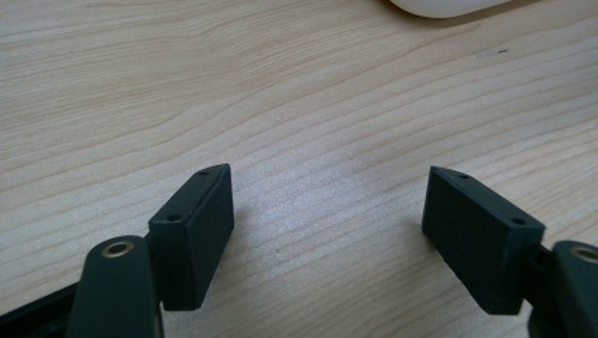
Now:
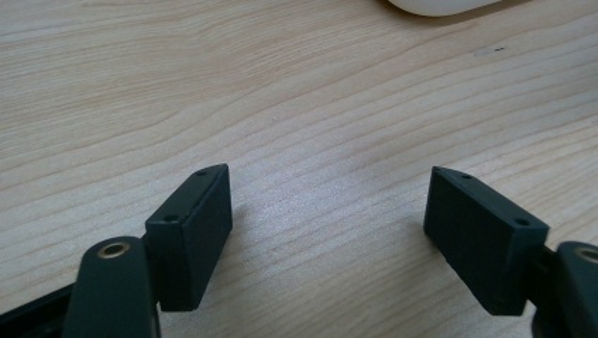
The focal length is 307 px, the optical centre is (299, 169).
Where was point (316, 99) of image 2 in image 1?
[320, 100]
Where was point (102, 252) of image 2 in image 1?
[106, 251]
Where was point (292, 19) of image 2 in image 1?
[295, 20]
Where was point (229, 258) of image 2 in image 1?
[232, 259]
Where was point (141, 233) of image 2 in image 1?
[145, 232]
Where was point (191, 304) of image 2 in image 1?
[194, 303]
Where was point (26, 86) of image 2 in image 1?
[30, 86]
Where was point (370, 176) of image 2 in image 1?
[373, 178]
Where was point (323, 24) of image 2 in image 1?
[326, 25]
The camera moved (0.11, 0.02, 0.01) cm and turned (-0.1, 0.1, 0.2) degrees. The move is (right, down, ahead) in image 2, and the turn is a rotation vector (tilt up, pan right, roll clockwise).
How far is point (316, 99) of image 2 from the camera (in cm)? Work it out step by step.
In image 1: (320, 100)
Lens distortion: small
Corrected for the turn = (320, 100) rotated by (0.1, -0.1, -0.2) degrees = (319, 99)
Shift in x = 319 - 316 = 3 px, too small to triangulate
Estimated depth: about 13.5 cm
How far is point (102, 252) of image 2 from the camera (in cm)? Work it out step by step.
In image 1: (106, 251)
Lens distortion: small
Corrected for the turn = (106, 251) rotated by (0.1, -0.1, -0.2) degrees = (106, 251)
Shift in x = 106 - 102 = 4 px, too small to triangulate
Estimated depth: about 6.1 cm
